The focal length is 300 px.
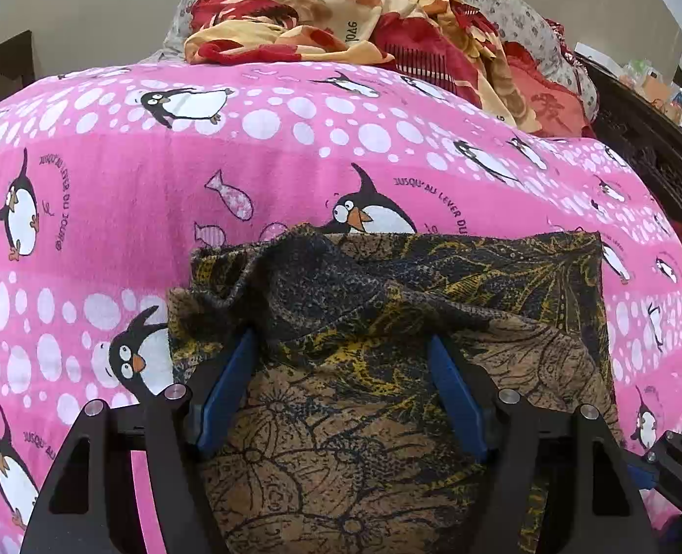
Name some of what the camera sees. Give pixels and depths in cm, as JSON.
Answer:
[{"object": "pink penguin bedsheet", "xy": [125, 197], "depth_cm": 9.9}, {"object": "small dark garment", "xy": [394, 334], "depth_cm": 10.0}]

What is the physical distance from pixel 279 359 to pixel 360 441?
3.9 centimetres

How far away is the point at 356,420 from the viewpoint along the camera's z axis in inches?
3.46

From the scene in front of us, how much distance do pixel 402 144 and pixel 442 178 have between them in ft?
0.09

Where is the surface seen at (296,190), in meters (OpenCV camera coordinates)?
(-0.018, -0.035, 0.119)

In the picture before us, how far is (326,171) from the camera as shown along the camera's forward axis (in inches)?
4.96

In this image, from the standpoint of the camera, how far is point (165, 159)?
105 mm

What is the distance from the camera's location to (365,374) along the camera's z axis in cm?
9.8

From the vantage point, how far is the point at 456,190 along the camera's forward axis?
0.14 meters

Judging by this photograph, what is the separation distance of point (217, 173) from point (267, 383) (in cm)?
8.4

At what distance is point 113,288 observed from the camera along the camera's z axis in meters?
0.10

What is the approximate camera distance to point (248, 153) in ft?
0.39

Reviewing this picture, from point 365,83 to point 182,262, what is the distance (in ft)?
0.64

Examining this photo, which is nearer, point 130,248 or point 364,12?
point 130,248

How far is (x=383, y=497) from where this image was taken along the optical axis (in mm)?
73

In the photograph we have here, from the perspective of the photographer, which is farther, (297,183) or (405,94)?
(405,94)

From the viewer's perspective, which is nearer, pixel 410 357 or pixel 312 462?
pixel 312 462

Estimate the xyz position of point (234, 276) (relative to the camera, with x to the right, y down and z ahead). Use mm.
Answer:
(-35, 0, 96)
